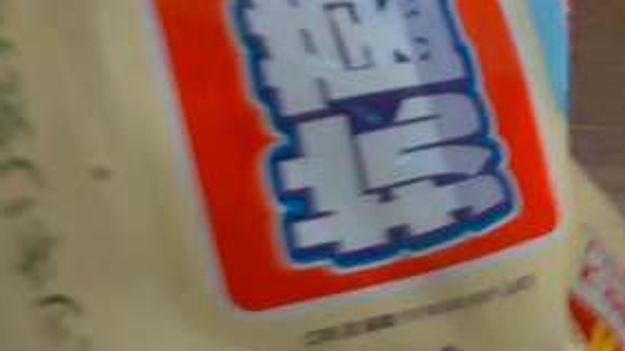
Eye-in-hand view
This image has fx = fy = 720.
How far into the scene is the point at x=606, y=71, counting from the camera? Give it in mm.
I'd estimate 165 millimetres.

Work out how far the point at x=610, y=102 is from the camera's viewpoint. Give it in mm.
Around 168 millimetres.

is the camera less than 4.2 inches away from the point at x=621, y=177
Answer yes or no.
no

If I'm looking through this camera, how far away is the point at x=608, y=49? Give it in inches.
I'd estimate 6.5 inches.

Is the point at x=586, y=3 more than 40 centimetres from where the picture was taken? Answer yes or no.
no

